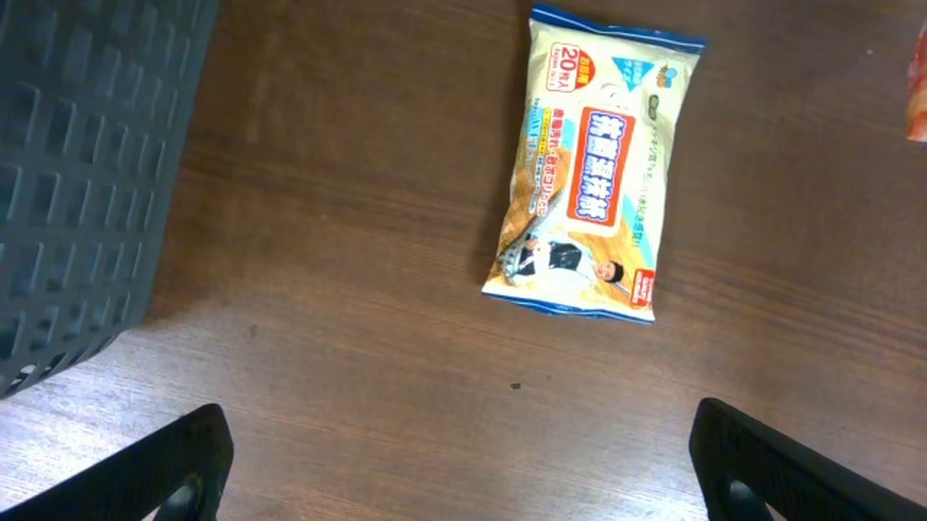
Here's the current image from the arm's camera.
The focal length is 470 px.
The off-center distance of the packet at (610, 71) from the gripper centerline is 4.3 inches right.
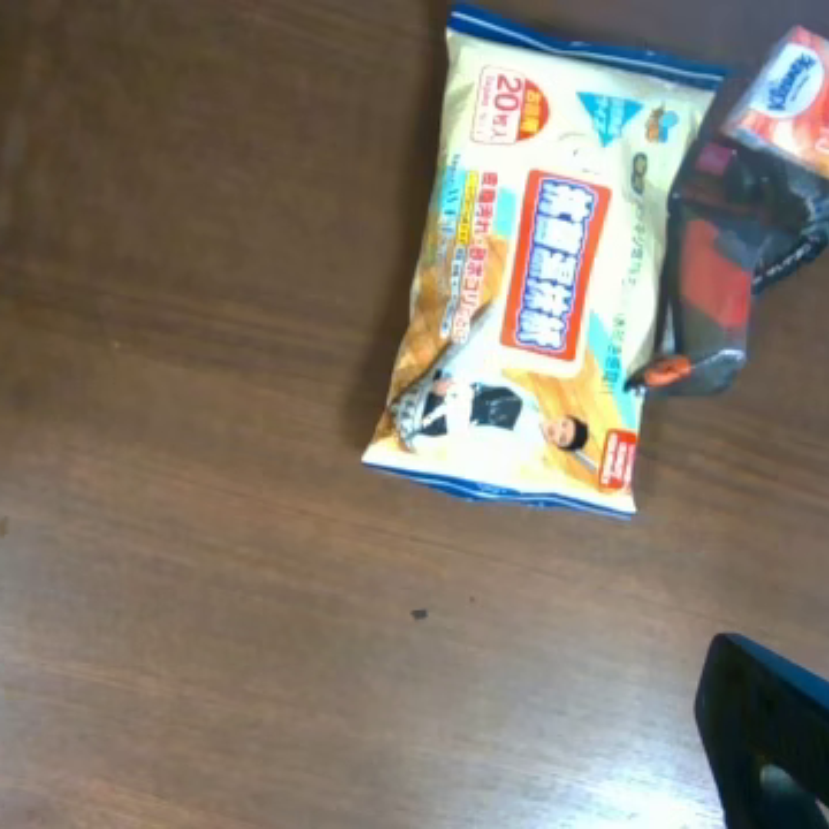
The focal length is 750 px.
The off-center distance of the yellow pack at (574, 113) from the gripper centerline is 4.4 inches right.
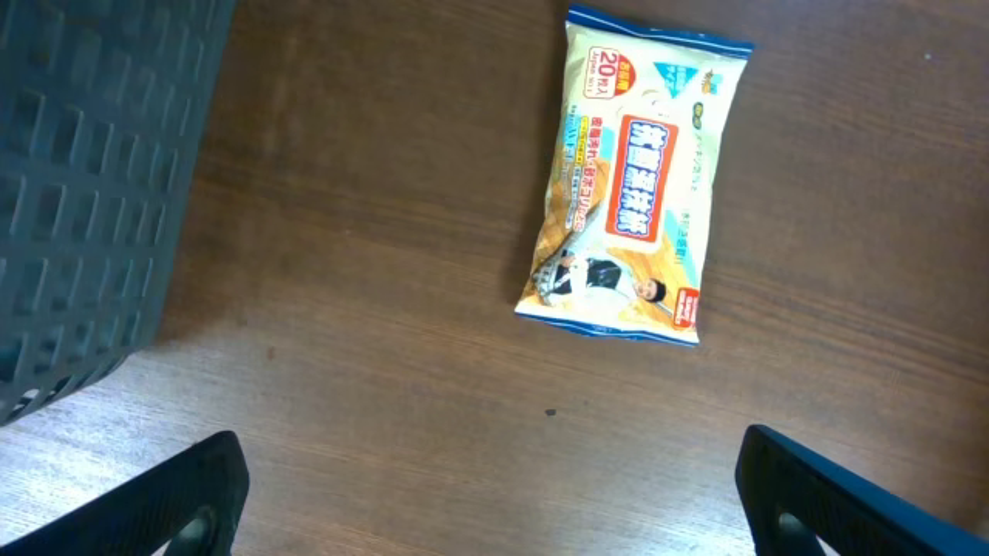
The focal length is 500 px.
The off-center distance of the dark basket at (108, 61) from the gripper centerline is 7.5 inches left.
